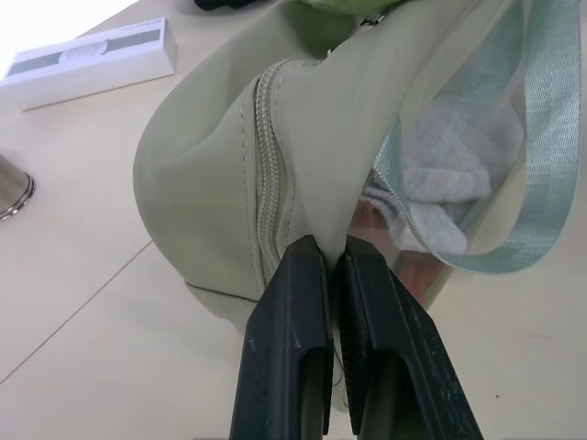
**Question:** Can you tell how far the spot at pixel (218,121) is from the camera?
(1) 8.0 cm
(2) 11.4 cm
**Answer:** 2

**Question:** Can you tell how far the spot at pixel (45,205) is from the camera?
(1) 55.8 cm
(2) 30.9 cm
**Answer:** 2

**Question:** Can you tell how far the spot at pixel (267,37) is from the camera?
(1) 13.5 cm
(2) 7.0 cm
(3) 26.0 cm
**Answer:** 1

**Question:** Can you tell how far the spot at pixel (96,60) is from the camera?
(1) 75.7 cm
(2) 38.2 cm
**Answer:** 2

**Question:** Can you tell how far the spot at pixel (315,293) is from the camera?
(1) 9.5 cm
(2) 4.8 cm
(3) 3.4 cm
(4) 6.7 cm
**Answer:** 4

